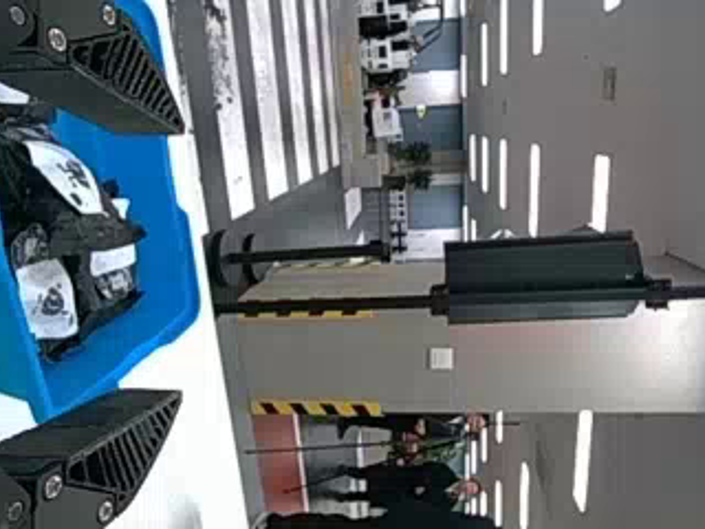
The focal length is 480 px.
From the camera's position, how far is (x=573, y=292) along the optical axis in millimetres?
1740

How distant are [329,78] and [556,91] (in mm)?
2784

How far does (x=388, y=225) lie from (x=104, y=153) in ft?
31.999

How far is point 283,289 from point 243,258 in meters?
0.373

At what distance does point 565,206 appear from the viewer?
17.497 feet

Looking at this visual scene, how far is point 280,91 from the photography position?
387.4cm

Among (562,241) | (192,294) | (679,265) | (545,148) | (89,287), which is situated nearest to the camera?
(89,287)

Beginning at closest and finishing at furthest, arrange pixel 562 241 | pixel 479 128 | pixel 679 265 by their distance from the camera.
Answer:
1. pixel 562 241
2. pixel 679 265
3. pixel 479 128

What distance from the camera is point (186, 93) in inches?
89.44

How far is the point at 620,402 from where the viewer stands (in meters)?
2.633

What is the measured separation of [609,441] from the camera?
4207 mm

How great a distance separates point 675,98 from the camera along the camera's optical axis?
308.1cm

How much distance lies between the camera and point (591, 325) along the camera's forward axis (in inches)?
99.98

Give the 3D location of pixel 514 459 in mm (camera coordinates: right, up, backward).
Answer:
(2626, -3170, -7714)

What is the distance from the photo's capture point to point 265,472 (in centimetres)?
315.3

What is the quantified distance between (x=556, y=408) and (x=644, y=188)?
6.233 ft

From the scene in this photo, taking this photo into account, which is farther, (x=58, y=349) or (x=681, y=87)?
(x=681, y=87)

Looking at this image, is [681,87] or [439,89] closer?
[681,87]

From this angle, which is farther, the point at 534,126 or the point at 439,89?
the point at 439,89

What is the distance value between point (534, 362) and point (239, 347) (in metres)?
1.682

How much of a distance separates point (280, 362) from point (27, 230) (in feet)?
8.367

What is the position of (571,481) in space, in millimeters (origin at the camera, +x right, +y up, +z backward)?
(2370, -2352, -5128)

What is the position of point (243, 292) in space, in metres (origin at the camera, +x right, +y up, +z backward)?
(-0.674, -0.169, -2.949)
